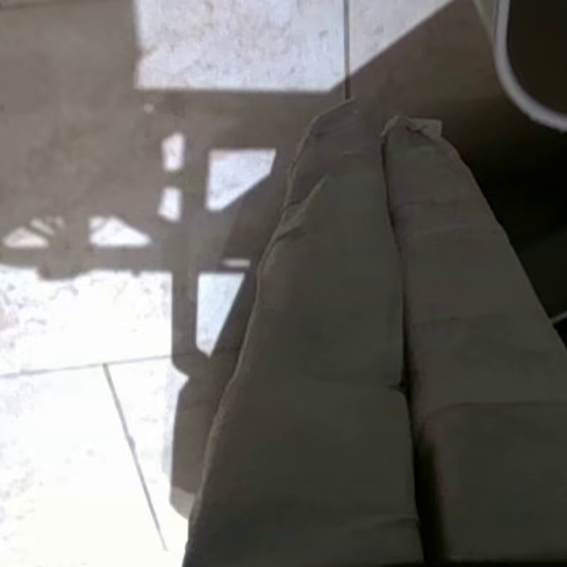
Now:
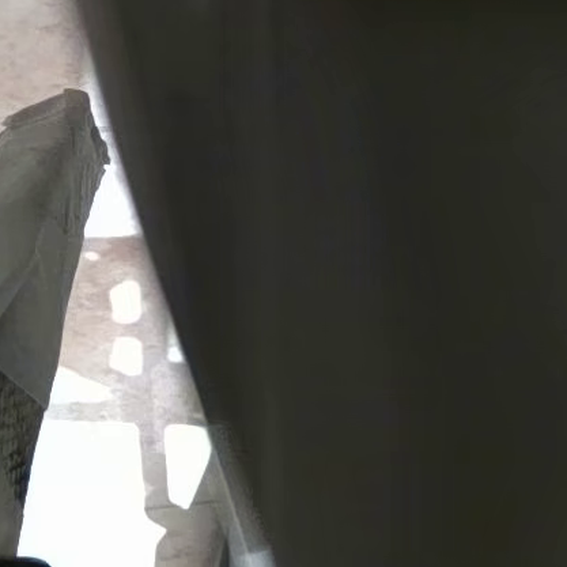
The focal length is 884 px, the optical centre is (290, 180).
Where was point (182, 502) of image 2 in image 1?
[208, 347]
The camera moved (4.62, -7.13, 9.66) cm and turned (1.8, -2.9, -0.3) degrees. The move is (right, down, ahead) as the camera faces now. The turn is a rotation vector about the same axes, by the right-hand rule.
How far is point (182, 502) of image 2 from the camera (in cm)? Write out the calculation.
Match in image 1: (208, 347)
Lens distortion: small
With the camera's turn undone = (208, 347) rotated by (-1.8, 2.9, 0.3) degrees = (252, 375)
Parallax in y = 375 - 502 = -127 px
Pixels from centre = 375 - 180 = 195 px
Depth = (focal length * move down - pixels from centre * move ahead) / parallax = (884 * (-7.13) - 195 * 9.66) / (-127) = (-6302.92 - 1883.7) / (-127) = -8186.62 / (-127) = 64.5 cm
